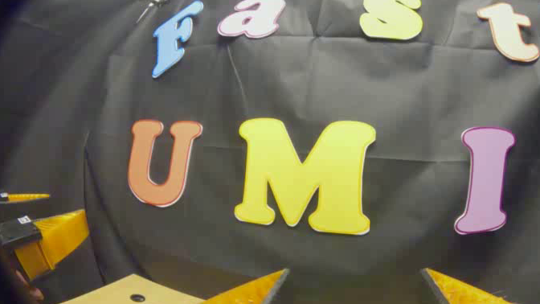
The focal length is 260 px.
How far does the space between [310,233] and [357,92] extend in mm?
431

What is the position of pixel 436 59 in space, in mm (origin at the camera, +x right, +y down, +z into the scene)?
(444, -312, 569)

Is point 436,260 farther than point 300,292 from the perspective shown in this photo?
No

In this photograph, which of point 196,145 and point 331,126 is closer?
point 331,126

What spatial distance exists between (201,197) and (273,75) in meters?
0.434

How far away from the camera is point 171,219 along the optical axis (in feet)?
2.357

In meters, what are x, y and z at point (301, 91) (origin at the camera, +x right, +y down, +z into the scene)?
(0.079, -0.186, 0.679)

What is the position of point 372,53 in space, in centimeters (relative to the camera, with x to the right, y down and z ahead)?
(26.7, -32.1, 63.5)

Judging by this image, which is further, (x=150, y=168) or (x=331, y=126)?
(x=150, y=168)

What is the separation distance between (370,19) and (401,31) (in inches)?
4.26

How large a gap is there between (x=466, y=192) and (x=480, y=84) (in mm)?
359

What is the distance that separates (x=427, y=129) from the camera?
550 millimetres

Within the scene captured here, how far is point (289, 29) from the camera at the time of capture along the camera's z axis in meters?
0.735

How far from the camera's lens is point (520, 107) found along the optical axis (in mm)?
442

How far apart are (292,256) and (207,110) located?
1.674ft

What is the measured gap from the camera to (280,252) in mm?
621

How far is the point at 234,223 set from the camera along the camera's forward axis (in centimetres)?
66.9

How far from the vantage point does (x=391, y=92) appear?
23.57 inches

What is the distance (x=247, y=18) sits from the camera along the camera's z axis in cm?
77.8

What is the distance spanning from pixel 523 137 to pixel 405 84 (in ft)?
1.256

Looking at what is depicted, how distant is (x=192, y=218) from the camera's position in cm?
70.1
